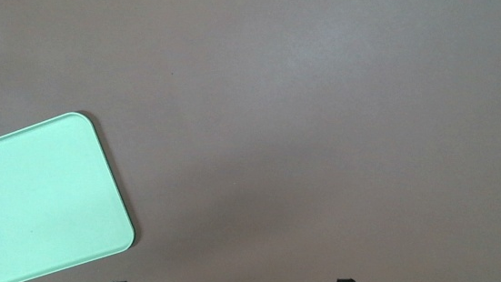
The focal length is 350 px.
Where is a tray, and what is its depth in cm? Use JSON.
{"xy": [45, 212], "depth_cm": 64.3}
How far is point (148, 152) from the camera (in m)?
0.620
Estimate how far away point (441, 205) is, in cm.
60.7
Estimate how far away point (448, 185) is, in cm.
60.1
